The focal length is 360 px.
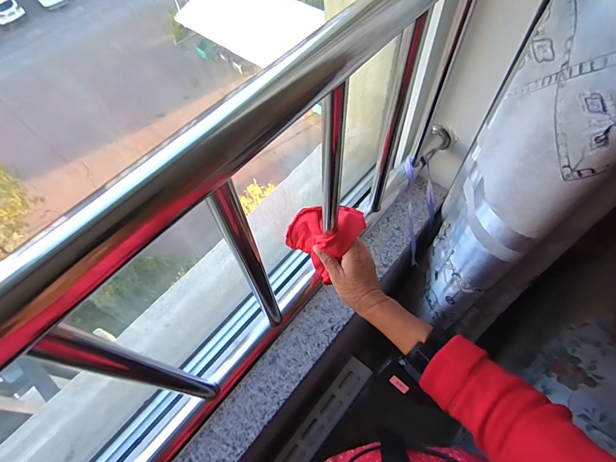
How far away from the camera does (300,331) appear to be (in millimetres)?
659

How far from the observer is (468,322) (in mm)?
840

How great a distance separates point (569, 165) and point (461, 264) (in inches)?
11.00

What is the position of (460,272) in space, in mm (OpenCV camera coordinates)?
(274, 74, 625)

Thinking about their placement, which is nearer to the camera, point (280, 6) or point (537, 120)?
point (537, 120)

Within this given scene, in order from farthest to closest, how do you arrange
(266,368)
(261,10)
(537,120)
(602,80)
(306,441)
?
(306,441)
(261,10)
(266,368)
(537,120)
(602,80)

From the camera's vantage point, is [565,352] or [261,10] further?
[565,352]

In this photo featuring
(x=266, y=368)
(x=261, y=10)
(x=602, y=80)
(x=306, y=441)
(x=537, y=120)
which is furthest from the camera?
(x=306, y=441)

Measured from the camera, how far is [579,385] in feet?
2.642

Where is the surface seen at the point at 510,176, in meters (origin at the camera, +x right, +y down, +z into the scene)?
(0.258, -0.069, 0.443)

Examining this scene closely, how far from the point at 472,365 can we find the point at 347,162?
0.560 metres

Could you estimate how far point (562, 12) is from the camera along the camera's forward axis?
1.140ft

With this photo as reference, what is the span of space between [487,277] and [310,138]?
51.1 centimetres

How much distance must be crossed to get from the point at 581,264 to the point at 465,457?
2.749 ft

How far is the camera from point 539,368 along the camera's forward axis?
2.966 ft

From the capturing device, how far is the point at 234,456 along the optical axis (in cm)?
56.6

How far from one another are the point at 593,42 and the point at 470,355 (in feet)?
1.081

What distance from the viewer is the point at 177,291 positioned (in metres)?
0.736

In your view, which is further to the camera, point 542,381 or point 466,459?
point 542,381

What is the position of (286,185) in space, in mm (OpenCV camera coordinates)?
(-48, -105, 842)

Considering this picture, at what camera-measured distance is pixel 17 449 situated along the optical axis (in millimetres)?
538

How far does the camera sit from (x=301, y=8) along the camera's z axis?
701 millimetres

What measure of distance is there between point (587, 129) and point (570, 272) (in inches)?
34.38
